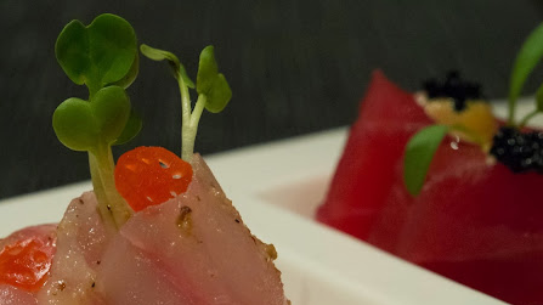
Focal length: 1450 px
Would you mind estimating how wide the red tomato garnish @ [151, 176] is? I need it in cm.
1.3 centimeters.
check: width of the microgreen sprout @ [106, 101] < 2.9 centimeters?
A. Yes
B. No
A. Yes
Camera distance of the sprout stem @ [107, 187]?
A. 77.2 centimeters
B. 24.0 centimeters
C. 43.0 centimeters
B. 24.0 centimeters
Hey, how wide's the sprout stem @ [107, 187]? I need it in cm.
0.3 centimeters.
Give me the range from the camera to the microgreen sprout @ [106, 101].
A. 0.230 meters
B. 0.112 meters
A. 0.230 meters
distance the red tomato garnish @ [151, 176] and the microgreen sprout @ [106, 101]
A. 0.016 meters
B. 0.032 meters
A. 0.016 meters
